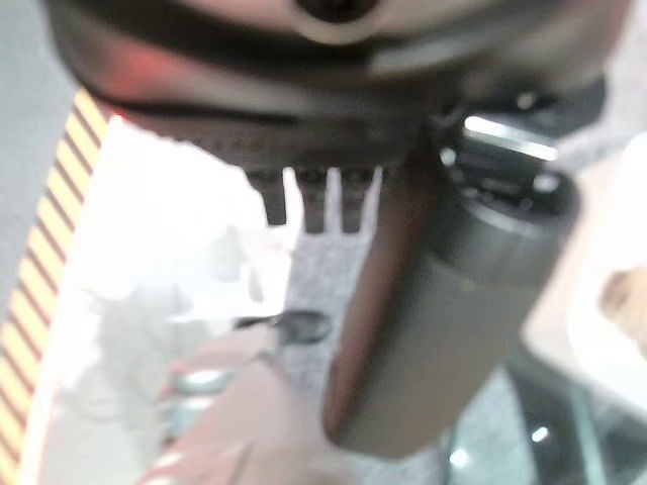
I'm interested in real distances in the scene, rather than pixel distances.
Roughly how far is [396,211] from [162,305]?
0.671m

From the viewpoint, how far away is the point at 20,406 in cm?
56.5

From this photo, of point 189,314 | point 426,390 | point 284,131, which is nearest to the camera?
point 284,131

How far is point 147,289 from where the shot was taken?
2.027ft

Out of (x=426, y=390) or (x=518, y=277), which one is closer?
(x=518, y=277)

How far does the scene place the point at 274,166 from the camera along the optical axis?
0.255 ft

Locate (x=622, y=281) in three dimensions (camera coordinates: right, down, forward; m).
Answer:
(0.338, 0.034, 0.360)

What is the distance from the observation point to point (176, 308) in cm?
61.6

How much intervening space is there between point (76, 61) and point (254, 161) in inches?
1.37

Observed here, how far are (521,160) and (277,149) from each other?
0.048 meters

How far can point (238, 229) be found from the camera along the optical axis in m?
0.638

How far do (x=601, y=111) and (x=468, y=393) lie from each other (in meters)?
0.072

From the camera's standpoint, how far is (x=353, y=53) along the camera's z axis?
4.4cm

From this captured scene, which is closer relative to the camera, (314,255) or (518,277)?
(518,277)

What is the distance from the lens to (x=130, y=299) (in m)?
0.614

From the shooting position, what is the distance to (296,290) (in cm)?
63.5

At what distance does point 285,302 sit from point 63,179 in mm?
531

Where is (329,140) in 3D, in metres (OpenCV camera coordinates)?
(-0.002, -0.023, 0.064)

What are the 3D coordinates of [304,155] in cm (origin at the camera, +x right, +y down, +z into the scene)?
(-0.8, -2.3, 7.1)

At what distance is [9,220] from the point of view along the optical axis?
0.606 meters

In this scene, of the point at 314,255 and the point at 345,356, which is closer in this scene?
the point at 345,356

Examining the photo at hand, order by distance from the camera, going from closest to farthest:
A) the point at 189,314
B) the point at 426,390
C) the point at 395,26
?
1. the point at 395,26
2. the point at 426,390
3. the point at 189,314

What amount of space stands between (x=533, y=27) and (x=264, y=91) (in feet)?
0.125
